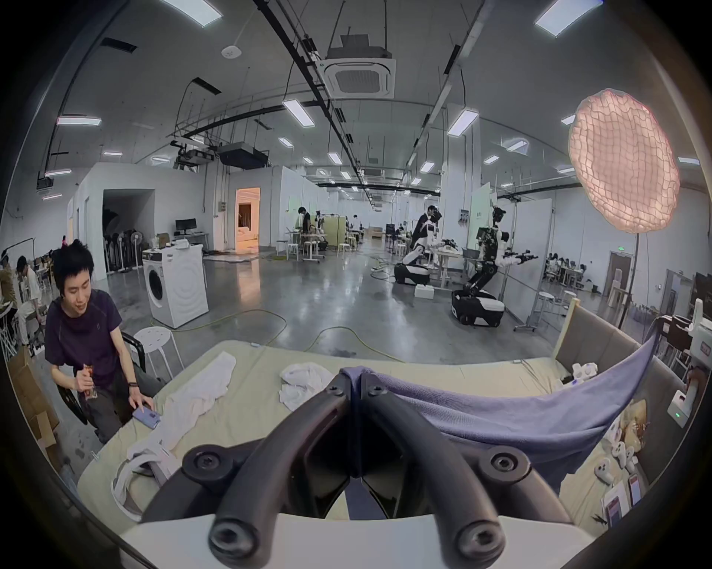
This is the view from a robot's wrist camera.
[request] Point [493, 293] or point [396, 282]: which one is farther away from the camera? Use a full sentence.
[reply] Seen from the camera, of point [493, 293] and point [396, 282] the further one is point [396, 282].
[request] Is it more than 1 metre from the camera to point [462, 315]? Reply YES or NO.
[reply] YES.
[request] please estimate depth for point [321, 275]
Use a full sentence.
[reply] From the viewpoint of this photo, point [321, 275] is 4.32 metres away.
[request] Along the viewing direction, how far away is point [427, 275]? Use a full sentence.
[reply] Looking through the camera, point [427, 275] is about 3.82 metres away.
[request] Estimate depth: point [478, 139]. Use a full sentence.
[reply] Measured from the camera, point [478, 139] is 4.44 metres away.
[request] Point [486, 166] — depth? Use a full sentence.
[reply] The range from the camera to point [486, 166] is 5.50 metres.
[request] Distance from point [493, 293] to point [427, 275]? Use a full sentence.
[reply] The segment joining point [427, 275] and point [493, 293] has a length of 1.33 metres.
